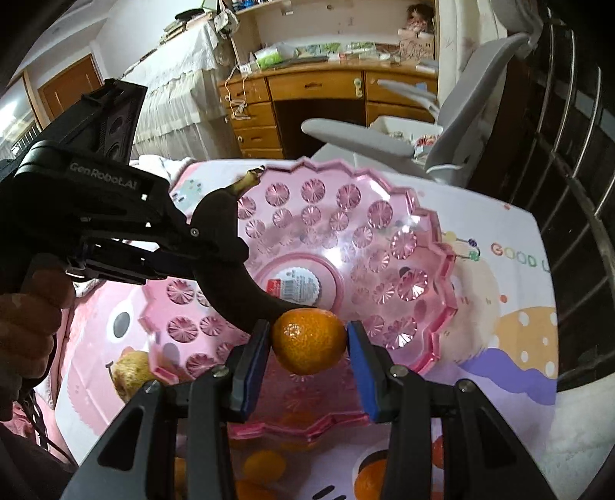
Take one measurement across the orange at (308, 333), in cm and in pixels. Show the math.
Real span ≈ 3.5 cm
Opposite edges: (306, 307), (313, 374)
Span in pixels = √((313 − 306)² + (374 − 307)²) = 67 px
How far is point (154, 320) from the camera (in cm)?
17.1
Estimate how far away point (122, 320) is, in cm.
25.3
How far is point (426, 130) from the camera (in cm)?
64.8
